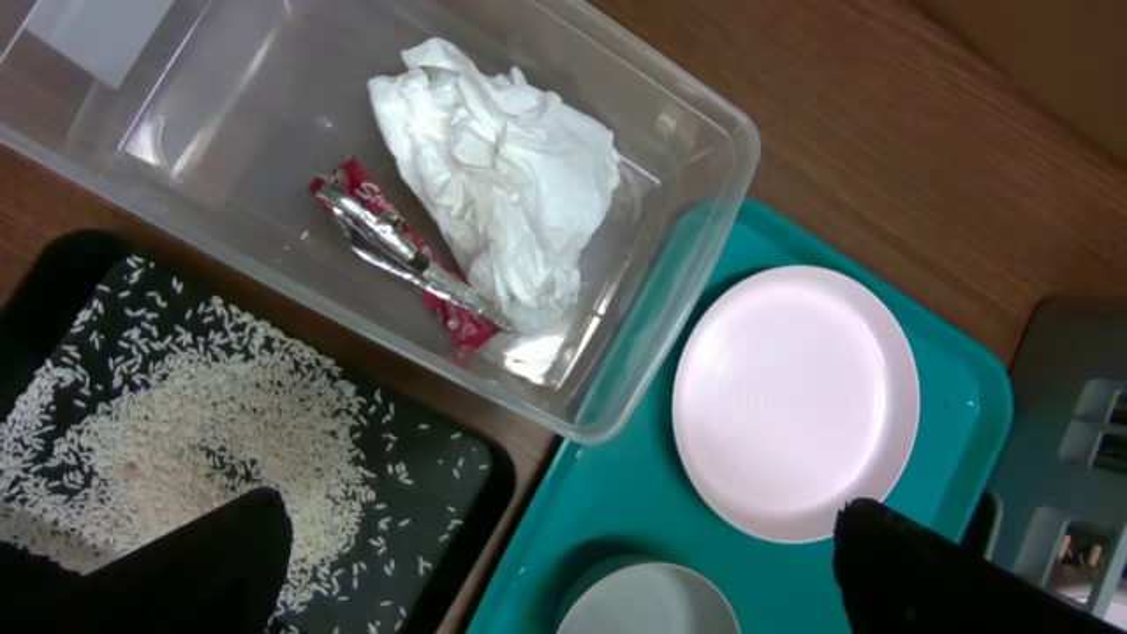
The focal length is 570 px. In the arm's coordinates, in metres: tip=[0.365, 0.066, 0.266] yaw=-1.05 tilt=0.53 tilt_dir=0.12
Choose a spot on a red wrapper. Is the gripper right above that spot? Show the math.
Red wrapper: at (471, 328)
Where the gripper would land: (480, 400)
Offset right in the picture ≈ 0.000 m
Offset up in the picture ≈ 0.034 m
Picture right, in the arm's axes = (cos(yaw), sin(yaw)) = (cos(-1.05), sin(-1.05)) = (0.498, -0.867)
Picture up, in the arm's axes = (-sin(yaw), cos(yaw)) = (0.867, 0.498)
Move = offset right * picture right + offset up * picture up = 0.000 * (0.498, -0.867) + 0.034 * (0.867, 0.498) = (0.029, 0.017) m
Target = tip + move = (0.365, 0.066) + (0.029, 0.017) = (0.394, 0.083) m
Distance to move = sqrt(0.029^2 + 0.017^2) = 0.034 m
Lined up (within 0.02 m)? 0.034 >= 0.02, so no
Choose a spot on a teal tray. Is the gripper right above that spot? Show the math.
Teal tray: at (617, 504)
Where the gripper would land: (480, 400)
Offset right in the picture ≈ 0.098 m
Offset up in the picture ≈ -0.080 m
Picture right, in the arm's axes = (cos(yaw), sin(yaw)) = (cos(-1.05), sin(-1.05)) = (0.498, -0.867)
Picture up, in the arm's axes = (-sin(yaw), cos(yaw)) = (0.867, 0.498)
Move = offset right * picture right + offset up * picture up = 0.098 * (0.498, -0.867) + (-0.080) * (0.867, 0.498) = (-0.021, -0.125) m
Target = tip + move = (0.365, 0.066) + (-0.021, -0.125) = (0.344, -0.059) m
Distance to move = sqrt((-0.021)^2 + (-0.125)^2) = 0.127 m
Lined up (within 0.02 m)? 0.127 >= 0.02, so no
